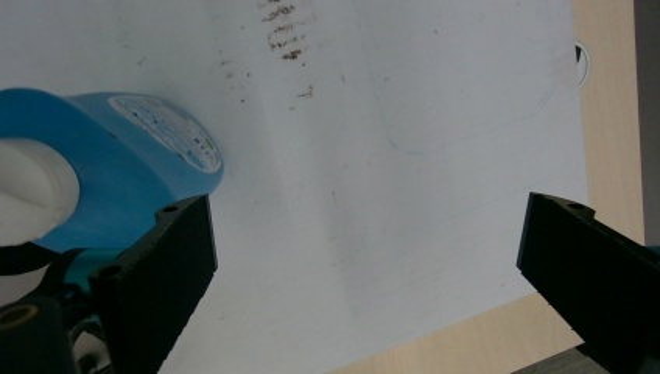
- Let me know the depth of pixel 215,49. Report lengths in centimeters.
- Estimated at 27.4 centimeters.
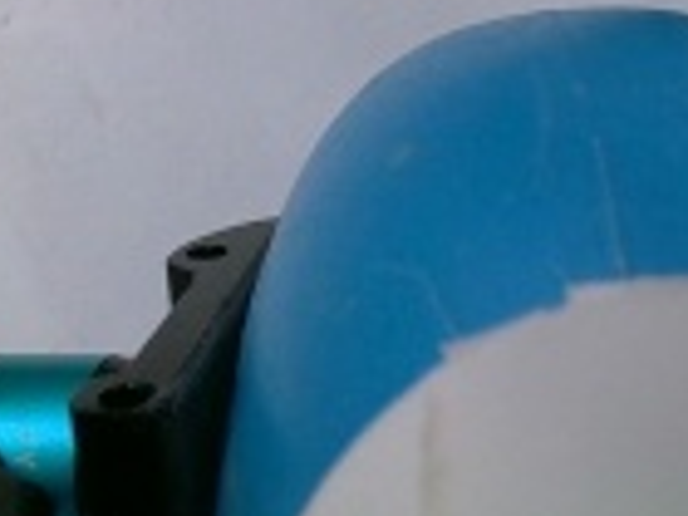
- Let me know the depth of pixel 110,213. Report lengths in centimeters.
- Estimated at 25.5 centimeters.
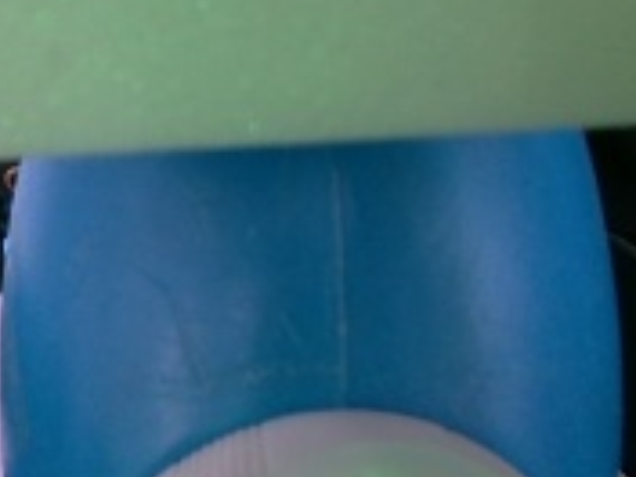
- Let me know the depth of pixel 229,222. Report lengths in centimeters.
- Estimated at 6.7 centimeters.
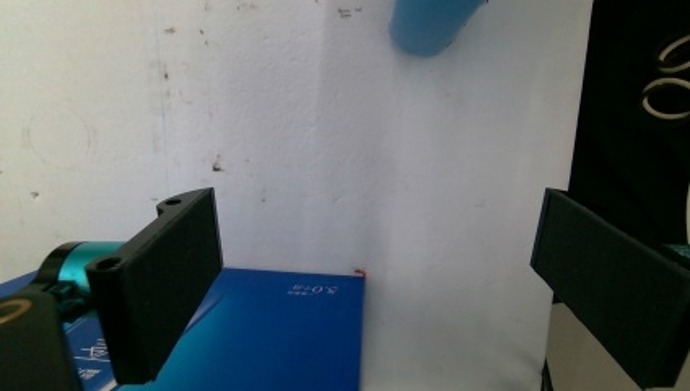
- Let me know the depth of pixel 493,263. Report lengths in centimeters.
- Estimated at 26.5 centimeters.
